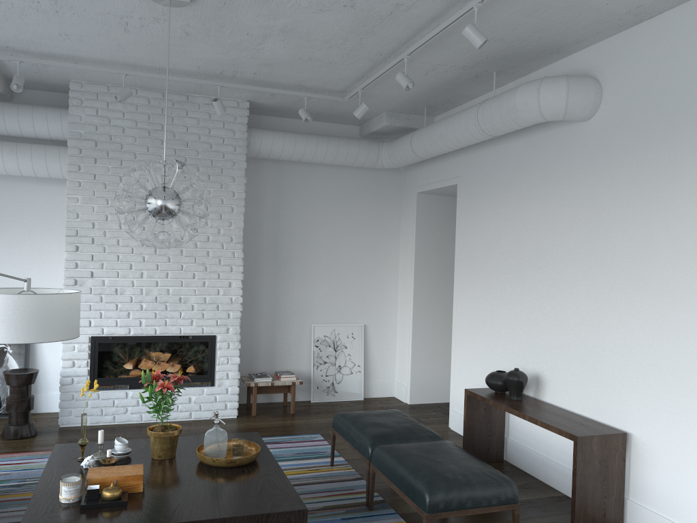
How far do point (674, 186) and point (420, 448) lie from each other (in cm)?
220

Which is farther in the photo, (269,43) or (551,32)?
(269,43)

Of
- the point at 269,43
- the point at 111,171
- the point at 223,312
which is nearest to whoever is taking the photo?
the point at 269,43

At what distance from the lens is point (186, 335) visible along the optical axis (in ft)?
19.6

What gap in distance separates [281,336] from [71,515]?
161 inches

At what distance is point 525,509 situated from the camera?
408 centimetres

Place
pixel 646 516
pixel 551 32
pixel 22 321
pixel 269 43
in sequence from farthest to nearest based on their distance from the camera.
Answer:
pixel 269 43 → pixel 551 32 → pixel 646 516 → pixel 22 321

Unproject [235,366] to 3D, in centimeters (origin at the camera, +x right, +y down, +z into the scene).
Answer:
(-114, 106, 611)

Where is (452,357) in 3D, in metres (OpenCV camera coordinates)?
(1.04, 0.96, 6.03)

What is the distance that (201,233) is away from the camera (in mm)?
5995

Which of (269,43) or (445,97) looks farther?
(445,97)

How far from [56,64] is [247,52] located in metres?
1.60

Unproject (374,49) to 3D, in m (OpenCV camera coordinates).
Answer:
(0.20, -1.58, 4.51)

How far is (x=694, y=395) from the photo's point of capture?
340 centimetres

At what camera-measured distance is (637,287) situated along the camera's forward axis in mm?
3820

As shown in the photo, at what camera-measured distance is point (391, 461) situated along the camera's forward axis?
369 cm

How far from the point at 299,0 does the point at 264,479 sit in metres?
2.84

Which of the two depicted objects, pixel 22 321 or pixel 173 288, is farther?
pixel 173 288

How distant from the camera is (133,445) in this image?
3.90 m

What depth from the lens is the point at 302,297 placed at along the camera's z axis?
6.94 m

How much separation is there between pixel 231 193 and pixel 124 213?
265cm

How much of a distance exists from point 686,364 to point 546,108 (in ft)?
6.26

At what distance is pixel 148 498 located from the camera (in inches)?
121
